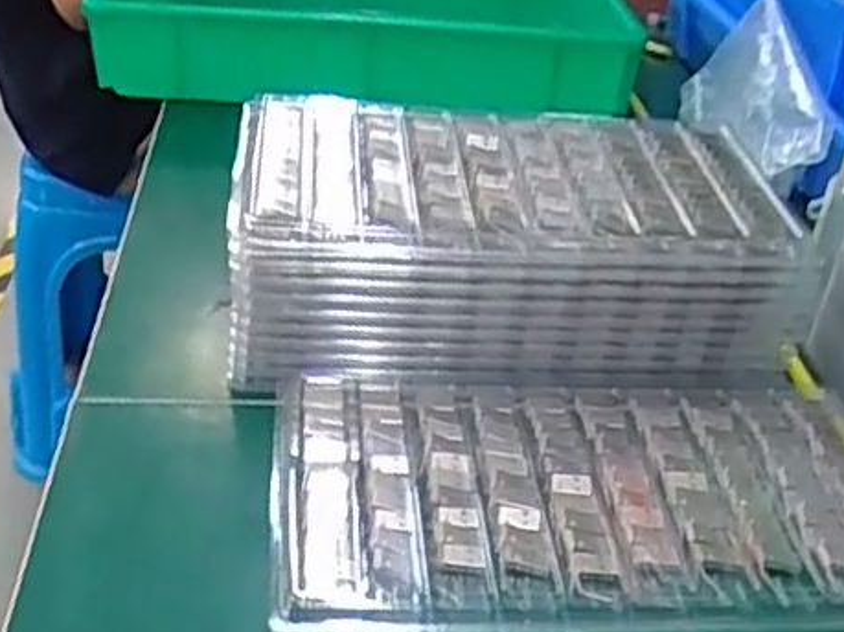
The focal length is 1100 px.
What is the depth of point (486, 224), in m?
0.570
